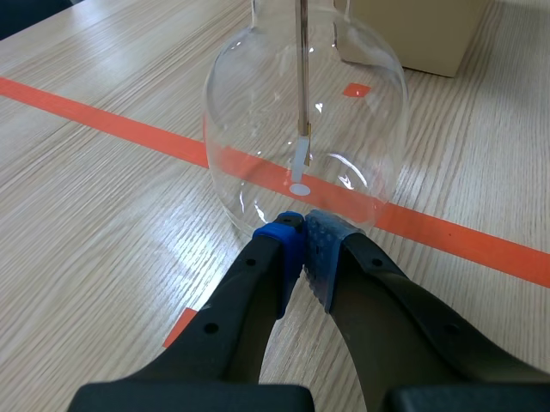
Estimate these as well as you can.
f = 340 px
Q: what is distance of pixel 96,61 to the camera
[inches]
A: Around 12.5in.
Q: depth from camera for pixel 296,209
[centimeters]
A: About 18.6cm.
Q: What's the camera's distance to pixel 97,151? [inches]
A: That's 9.2in.
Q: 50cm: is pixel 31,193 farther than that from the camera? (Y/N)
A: N
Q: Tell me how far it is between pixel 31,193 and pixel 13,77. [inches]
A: Roughly 6.7in in a straight line.
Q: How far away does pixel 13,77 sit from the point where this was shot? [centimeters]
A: About 30.8cm.
